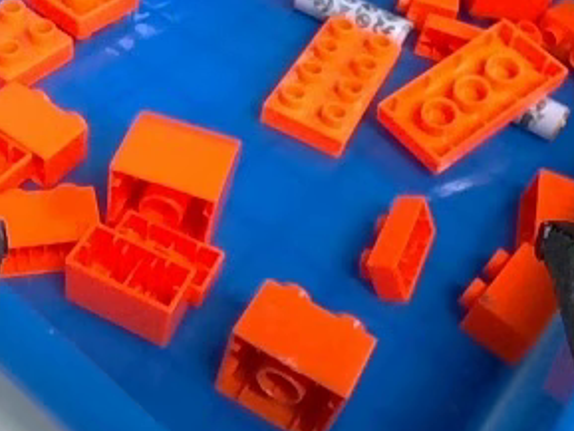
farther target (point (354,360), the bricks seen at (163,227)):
bricks seen at (163,227)
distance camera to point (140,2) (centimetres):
29.1
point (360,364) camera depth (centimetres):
18.2
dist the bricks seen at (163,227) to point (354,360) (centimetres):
6.6
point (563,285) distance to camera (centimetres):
10.2
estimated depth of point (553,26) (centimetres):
32.2
